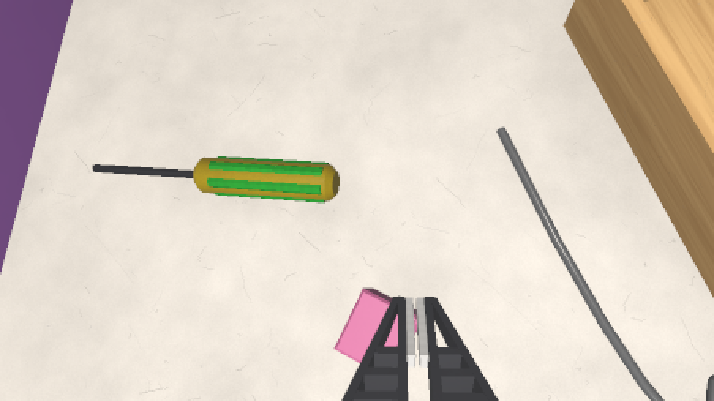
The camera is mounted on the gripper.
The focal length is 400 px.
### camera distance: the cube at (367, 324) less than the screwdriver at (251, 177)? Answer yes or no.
Yes

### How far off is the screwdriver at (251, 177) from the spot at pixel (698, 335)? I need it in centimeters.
About 21.5 cm, straight-line.

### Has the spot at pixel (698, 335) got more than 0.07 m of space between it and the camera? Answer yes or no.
Yes

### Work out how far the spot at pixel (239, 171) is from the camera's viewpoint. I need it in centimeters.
20.3 cm.

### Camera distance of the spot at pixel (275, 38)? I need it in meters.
0.237 m from the camera.

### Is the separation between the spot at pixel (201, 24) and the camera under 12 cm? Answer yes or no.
No

